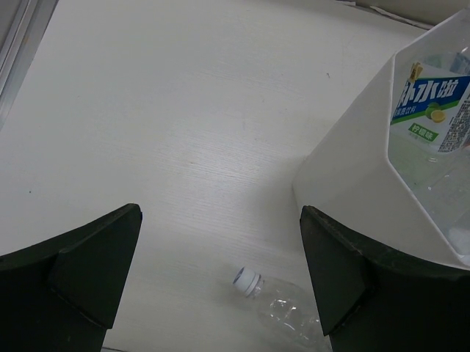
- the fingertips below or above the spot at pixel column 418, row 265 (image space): above
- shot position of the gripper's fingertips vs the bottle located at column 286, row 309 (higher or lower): higher
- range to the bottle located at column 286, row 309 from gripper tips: 14.2 inches
